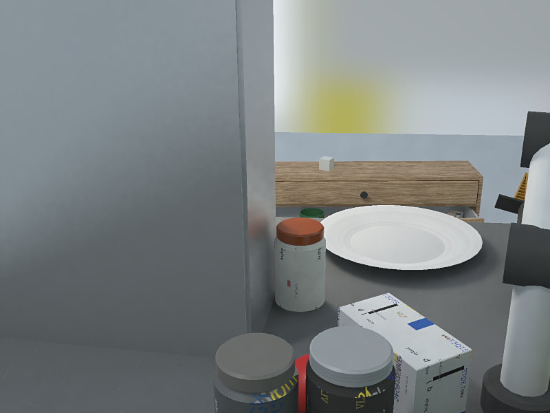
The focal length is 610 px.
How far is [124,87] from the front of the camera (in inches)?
23.73

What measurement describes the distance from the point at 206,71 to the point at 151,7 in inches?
3.03

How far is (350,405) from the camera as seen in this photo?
44.2 centimetres

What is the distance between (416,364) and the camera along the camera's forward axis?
1.789 ft

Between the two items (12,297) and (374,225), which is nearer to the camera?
(12,297)

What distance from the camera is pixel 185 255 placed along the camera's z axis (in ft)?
2.156

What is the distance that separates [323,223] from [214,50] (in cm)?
49.7

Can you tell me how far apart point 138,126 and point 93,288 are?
20.1cm

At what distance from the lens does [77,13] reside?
1.919ft

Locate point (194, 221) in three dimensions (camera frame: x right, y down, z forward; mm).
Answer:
(-84, 16, 641)

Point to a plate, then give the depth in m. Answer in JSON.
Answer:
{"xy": [400, 237], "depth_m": 0.999}

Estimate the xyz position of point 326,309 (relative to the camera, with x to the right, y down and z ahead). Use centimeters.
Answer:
(6.7, 13.3, 79.6)

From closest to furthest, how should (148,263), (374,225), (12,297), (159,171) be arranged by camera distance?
(159,171) < (148,263) < (12,297) < (374,225)

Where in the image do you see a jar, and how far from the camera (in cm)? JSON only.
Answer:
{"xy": [300, 265], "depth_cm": 75.7}

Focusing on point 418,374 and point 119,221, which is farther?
point 119,221

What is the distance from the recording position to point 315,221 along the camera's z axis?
787mm

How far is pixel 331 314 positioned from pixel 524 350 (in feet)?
0.895

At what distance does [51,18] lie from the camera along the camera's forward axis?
0.591 meters

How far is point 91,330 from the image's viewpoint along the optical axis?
0.714 m

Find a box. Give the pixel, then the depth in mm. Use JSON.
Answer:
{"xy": [416, 355], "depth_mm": 558}
